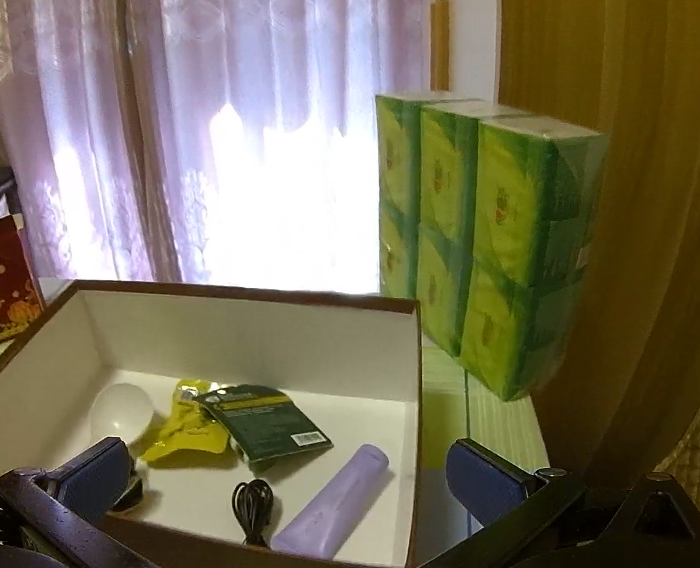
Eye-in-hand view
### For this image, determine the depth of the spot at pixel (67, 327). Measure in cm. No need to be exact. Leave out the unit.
43

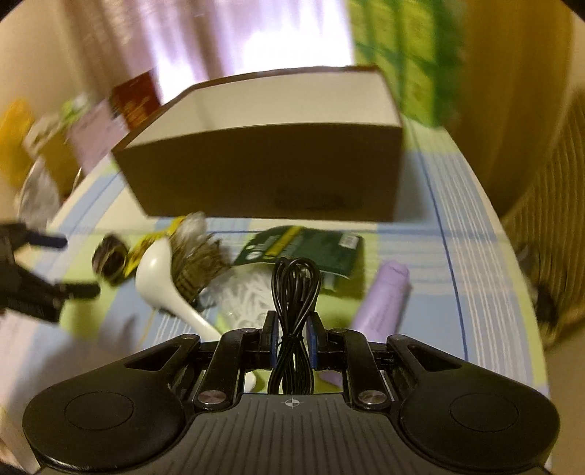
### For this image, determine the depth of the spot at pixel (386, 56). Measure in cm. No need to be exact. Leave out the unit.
41

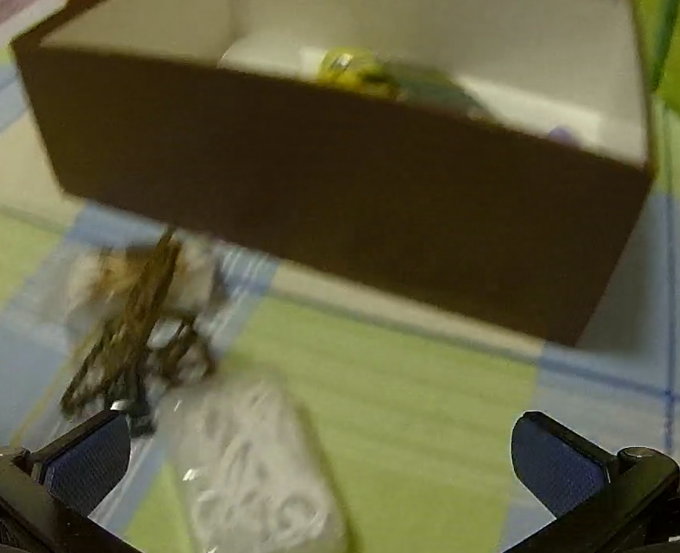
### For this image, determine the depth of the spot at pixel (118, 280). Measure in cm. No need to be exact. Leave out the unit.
26

